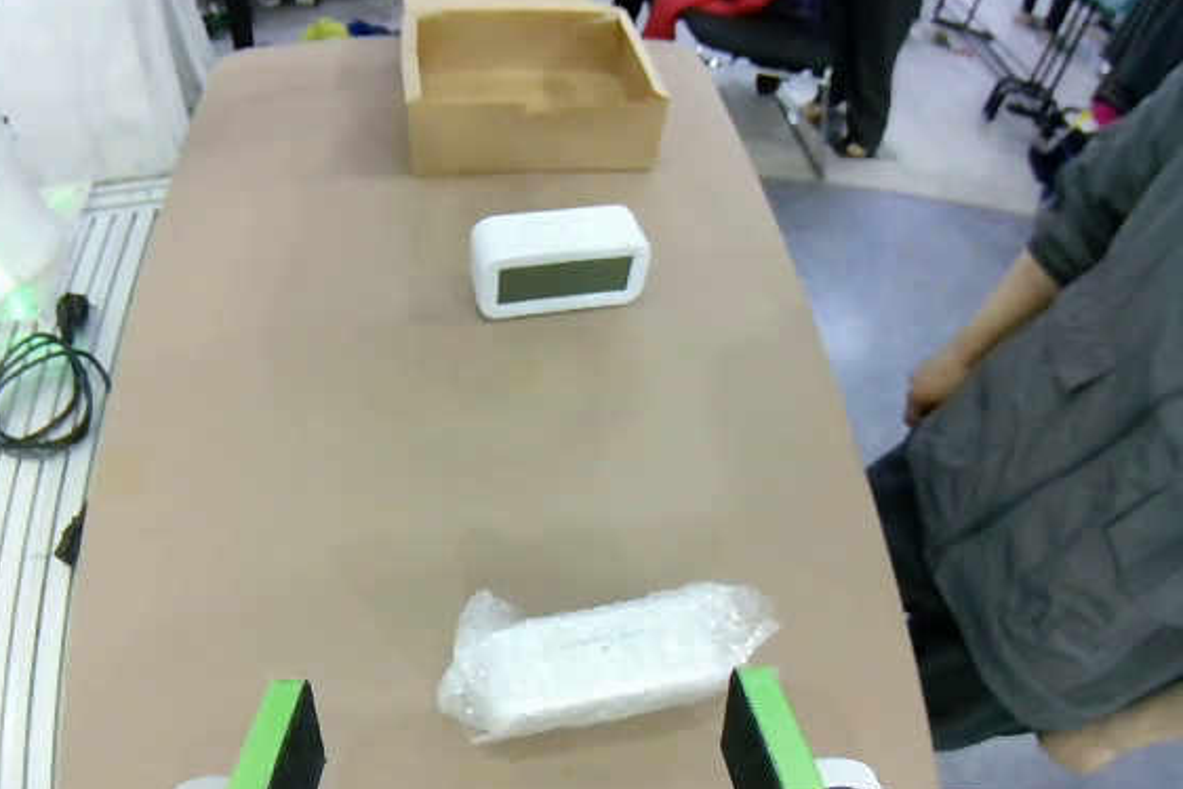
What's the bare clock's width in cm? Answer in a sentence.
A gripper closing on the bare clock needs an opening of about 8.1cm.
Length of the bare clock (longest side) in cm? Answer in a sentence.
Based on the photo, the length of the bare clock is estimated at 14.0cm.
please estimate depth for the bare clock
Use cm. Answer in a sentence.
The bare clock is at a depth of 57.2cm.
